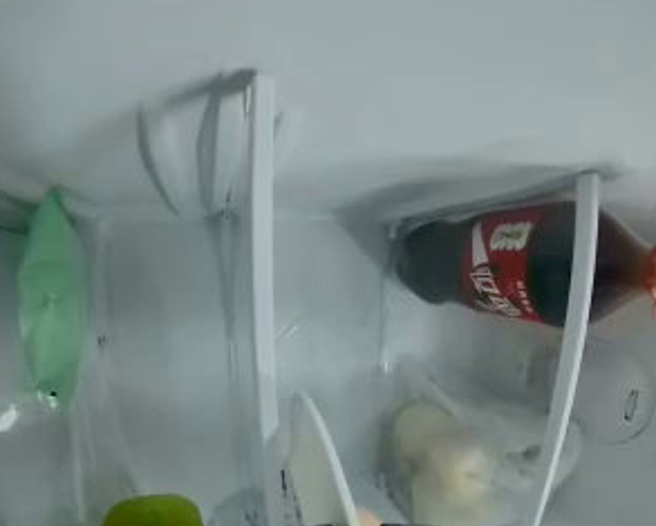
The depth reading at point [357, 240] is 0.430 metres.
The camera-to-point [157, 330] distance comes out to 0.350 metres.
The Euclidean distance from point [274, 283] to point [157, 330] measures 0.140 metres.
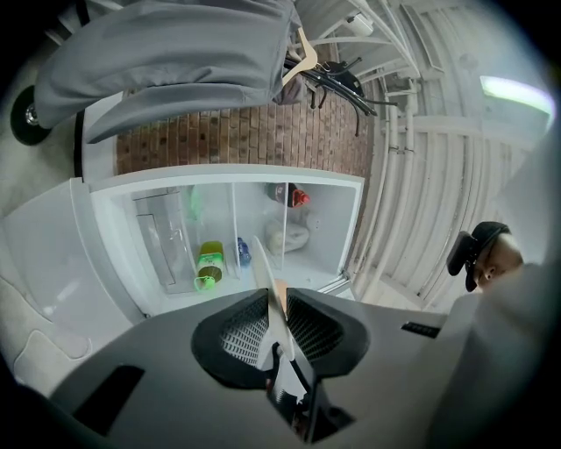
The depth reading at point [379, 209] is 1.246 metres.
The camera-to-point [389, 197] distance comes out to 1.141 metres.
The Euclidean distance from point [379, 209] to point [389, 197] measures 0.162 metres.
